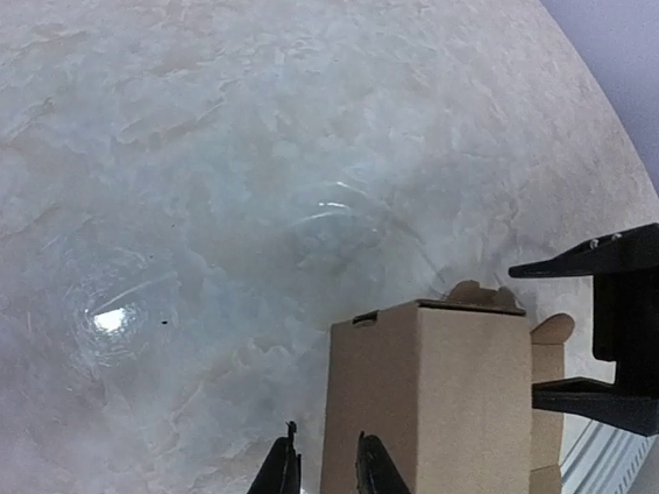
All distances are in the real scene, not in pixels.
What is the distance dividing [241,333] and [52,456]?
0.130 m

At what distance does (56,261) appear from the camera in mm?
193

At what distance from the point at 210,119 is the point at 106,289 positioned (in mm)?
125

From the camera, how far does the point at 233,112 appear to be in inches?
10.19

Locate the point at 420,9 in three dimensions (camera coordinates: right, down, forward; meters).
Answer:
(0.096, -0.246, 0.372)

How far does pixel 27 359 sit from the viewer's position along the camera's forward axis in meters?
0.173

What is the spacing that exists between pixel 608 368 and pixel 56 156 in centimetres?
50.2

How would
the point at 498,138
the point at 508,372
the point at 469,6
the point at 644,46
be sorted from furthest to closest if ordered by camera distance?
the point at 644,46
the point at 469,6
the point at 498,138
the point at 508,372

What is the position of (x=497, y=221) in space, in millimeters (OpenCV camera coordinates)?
(140, -21, 324)

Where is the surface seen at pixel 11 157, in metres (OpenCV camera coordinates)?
(-0.193, -0.054, 0.194)

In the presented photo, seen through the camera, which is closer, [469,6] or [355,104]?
[355,104]

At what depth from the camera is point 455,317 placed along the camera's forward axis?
157 millimetres

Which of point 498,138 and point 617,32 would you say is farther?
point 617,32

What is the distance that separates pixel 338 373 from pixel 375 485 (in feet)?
0.503

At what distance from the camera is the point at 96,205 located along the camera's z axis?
0.687 ft

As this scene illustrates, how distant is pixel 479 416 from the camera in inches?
5.81

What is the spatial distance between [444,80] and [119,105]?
27.5 cm

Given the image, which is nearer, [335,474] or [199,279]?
[335,474]

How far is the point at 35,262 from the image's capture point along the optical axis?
188 mm

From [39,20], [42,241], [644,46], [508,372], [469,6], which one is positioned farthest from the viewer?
[644,46]

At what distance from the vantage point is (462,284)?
0.880 ft

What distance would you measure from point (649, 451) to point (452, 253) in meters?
0.379

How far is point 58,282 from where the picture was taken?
0.191m
